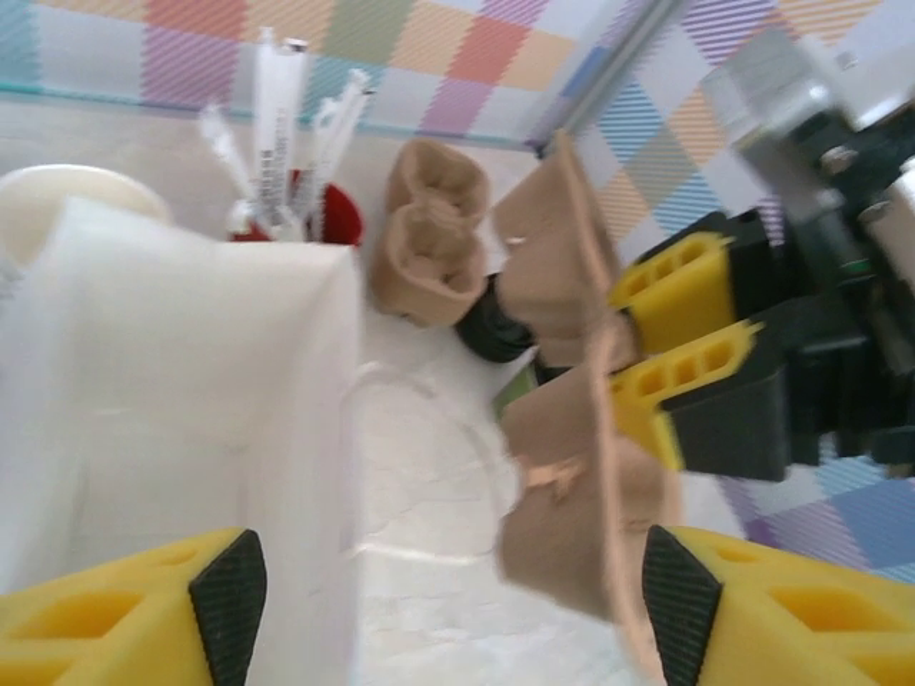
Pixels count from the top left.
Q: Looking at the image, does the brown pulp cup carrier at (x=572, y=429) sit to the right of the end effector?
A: yes
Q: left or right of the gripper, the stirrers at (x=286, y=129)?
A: It's left for the stirrers at (x=286, y=129).
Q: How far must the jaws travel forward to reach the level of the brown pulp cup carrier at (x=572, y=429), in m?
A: 0.069m.
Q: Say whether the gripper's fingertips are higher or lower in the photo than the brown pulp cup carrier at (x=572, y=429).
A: The gripper's fingertips are lower in the photo.
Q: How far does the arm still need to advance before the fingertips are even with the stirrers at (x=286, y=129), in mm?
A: I'd say 412mm.
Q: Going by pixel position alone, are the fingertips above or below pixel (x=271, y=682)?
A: The fingertips appear above pixel (x=271, y=682) in the image.
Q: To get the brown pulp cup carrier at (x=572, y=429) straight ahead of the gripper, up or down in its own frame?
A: Shift down.
